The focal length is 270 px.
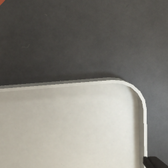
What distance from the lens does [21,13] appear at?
27.7 cm

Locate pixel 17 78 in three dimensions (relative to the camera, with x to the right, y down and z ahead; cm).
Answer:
(-7.3, -0.6, 28.8)

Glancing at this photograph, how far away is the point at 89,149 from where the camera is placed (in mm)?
310

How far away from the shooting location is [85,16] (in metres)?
0.286

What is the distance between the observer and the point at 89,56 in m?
0.294

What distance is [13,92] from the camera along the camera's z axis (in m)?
0.287

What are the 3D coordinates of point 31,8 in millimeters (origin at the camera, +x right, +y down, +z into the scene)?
(-56, -79, 278)

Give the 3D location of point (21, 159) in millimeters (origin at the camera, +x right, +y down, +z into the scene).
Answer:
(-73, 87, 301)

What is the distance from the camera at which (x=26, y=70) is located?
0.944 feet

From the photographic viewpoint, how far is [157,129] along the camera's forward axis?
1.047 feet

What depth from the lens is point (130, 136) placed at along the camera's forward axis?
0.314 metres

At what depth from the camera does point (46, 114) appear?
0.296 metres
